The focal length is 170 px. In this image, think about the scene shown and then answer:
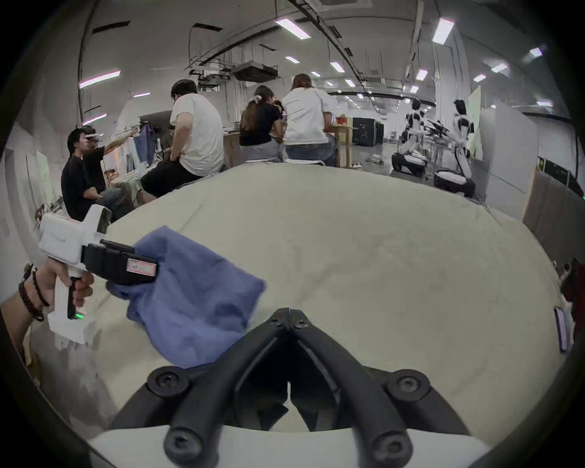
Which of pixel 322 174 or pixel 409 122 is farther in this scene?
pixel 409 122

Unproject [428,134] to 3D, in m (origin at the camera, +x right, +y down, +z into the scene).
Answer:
(2.435, -1.796, 2.126)

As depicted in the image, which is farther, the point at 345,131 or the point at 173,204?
the point at 345,131

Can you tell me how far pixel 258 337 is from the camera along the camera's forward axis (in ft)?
0.244

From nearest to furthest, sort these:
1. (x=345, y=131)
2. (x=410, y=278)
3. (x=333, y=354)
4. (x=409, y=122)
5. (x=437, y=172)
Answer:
(x=333, y=354) → (x=410, y=278) → (x=345, y=131) → (x=437, y=172) → (x=409, y=122)

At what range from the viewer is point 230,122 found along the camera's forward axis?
588.8cm

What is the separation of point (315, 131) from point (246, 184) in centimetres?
78.8

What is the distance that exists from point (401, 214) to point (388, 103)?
7.381 m

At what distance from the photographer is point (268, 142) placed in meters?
1.390

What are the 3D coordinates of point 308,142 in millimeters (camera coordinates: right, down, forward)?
(120, -698, 1190)

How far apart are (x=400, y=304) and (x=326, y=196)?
0.426 metres

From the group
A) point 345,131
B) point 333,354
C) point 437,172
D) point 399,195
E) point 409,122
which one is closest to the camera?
point 333,354

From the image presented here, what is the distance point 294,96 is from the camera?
3.642 ft

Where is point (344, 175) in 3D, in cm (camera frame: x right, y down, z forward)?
(26.1, -29.7, 81.1)

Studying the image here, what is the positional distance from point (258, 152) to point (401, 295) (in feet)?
4.940

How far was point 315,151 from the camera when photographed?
1243mm

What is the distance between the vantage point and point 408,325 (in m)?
0.184

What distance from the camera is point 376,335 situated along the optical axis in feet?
0.601

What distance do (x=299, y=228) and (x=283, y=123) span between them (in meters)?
1.349

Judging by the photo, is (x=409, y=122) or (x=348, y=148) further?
(x=409, y=122)

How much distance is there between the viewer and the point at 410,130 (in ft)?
7.761

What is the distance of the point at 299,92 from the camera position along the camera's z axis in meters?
1.088

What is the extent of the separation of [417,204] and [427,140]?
11.141ft
